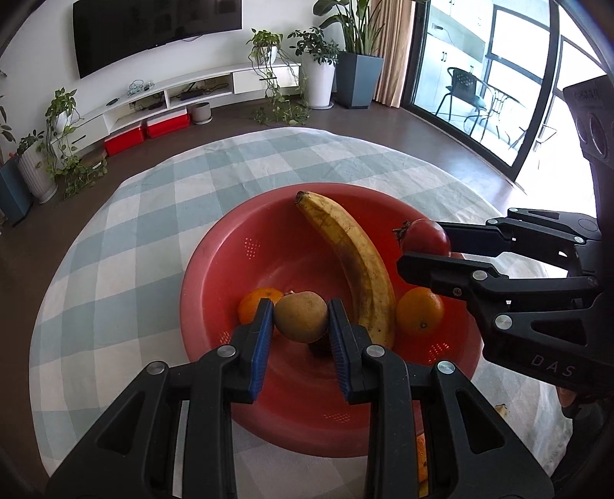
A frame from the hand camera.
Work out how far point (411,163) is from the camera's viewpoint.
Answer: 344 mm.
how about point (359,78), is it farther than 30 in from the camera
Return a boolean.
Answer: True
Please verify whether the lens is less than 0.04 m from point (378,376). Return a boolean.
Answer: False
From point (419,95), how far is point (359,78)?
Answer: 953 mm.
